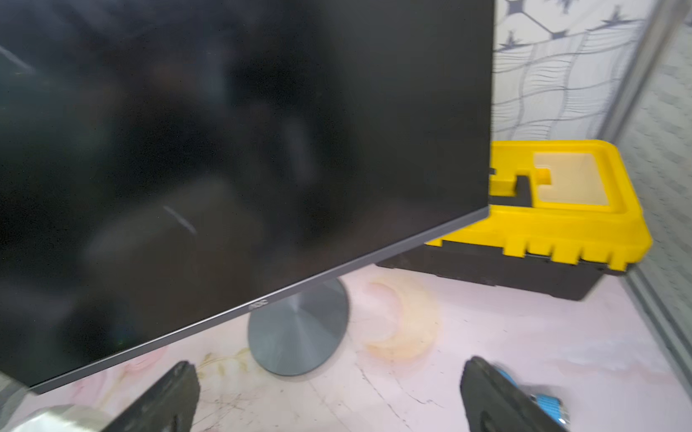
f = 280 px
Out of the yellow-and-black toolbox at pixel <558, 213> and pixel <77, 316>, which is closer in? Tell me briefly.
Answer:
Depth-wise, of the yellow-and-black toolbox at pixel <558, 213> and pixel <77, 316>, the nearer is pixel <77, 316>.
